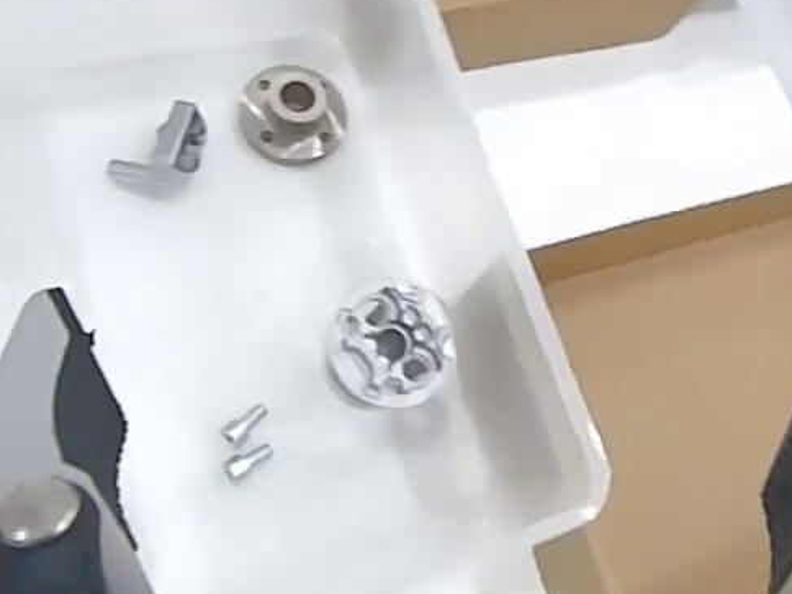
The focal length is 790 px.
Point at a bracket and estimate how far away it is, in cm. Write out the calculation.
Pixel: (180, 136)
Endpoints: (129, 190), (203, 123)
Span in the image = √((203 − 129)² + (190 − 123)²) = 100 px
Real span ≈ 4.8 cm
Distance from the camera = focal length × real span / span in the image = 790 × 4.8 / 100 = 37.9 cm
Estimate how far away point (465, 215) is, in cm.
36.9
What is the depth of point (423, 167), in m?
0.399
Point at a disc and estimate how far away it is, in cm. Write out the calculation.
Pixel: (387, 344)
Endpoints: (328, 346), (454, 346)
Span in the image = 454 − 328 = 126 px
Real span ≈ 6.3 cm
Distance from the camera = focal length × real span / span in the image = 790 × 6.3 / 126 = 39.5 cm
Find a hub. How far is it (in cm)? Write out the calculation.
Pixel: (288, 108)
Endpoints: (238, 115), (346, 115)
Span in the image = 346 − 238 = 108 px
Real span ≈ 5.5 cm
Distance from the camera = focal length × real span / span in the image = 790 × 5.5 / 108 = 40.2 cm
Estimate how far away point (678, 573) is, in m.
0.408
